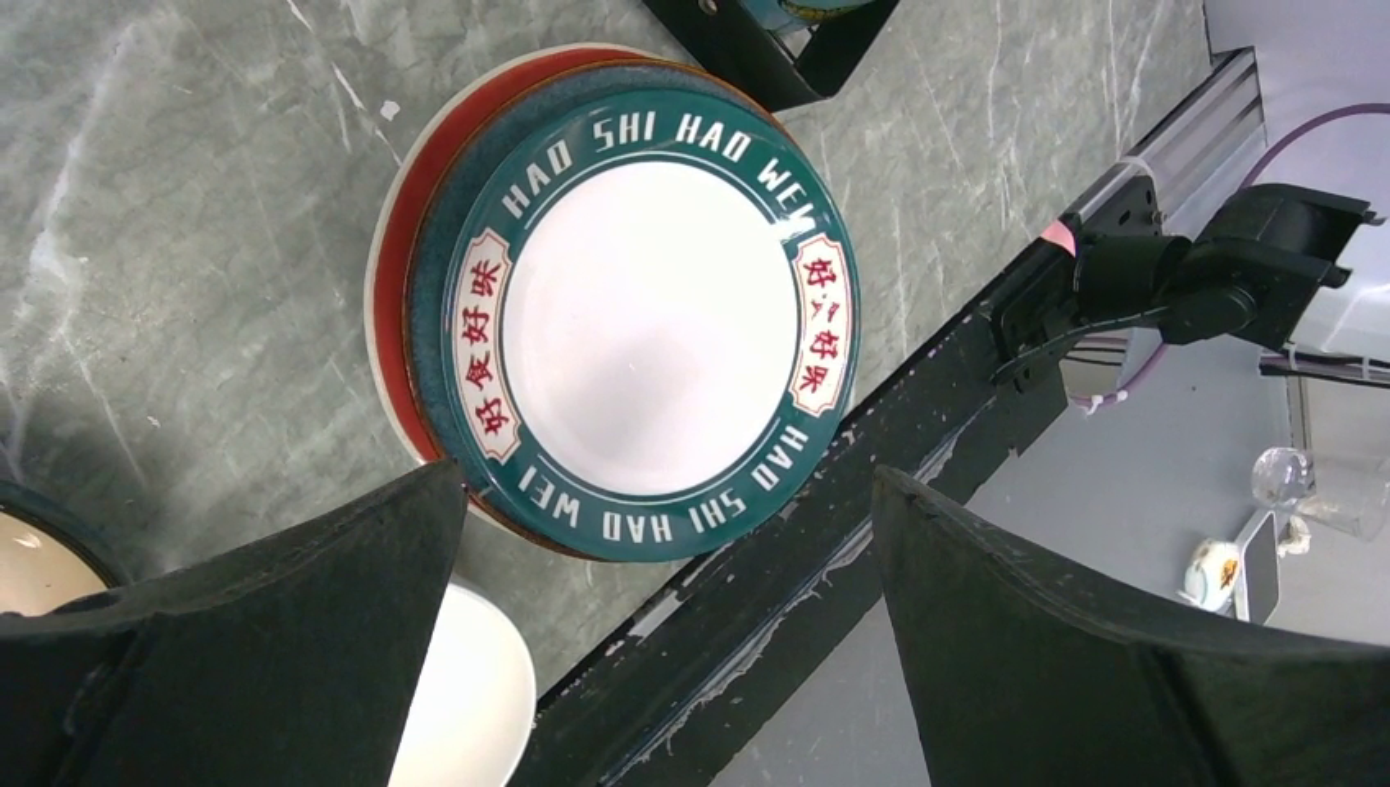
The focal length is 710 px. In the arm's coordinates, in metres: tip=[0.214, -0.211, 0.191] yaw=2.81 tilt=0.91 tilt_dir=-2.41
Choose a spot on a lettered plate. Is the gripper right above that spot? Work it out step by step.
Lettered plate: pixel (649, 327)
Going straight down, the gripper lands at: (484, 403)
Error right in the picture ≈ 0.077 m
Error up in the picture ≈ 0.028 m
Picture right, in the arm's axes = (cos(yaw), sin(yaw)) = (cos(2.81), sin(2.81)) = (-0.946, 0.326)
Picture up, in the arm's axes = (-sin(yaw), cos(yaw)) = (-0.326, -0.946)
Move = error right * picture right + error up * picture up = 0.077 * (-0.946, 0.326) + 0.028 * (-0.326, -0.946) = (-0.082, -0.001) m
New position = tip + move = (0.214, -0.211) + (-0.082, -0.001) = (0.132, -0.212) m
Distance to move = sqrt((-0.082)^2 + (-0.001)^2) = 0.082 m
Lined up (within 0.02 m)? 0.082 >= 0.02, so no
